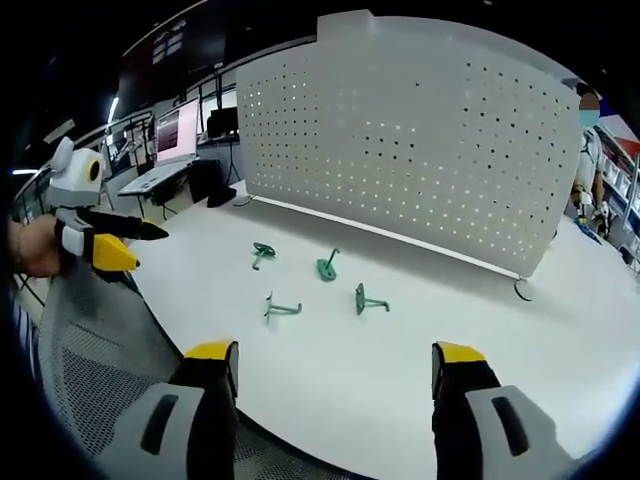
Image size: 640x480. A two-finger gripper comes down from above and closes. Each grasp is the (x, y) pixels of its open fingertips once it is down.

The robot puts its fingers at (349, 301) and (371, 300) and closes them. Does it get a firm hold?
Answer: Yes

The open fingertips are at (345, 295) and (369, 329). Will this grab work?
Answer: No

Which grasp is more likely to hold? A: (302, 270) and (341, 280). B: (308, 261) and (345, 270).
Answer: B

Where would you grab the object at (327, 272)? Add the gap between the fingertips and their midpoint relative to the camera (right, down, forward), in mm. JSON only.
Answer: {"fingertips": [[310, 262], [343, 269]], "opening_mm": 53, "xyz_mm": [-9, 31, 319]}

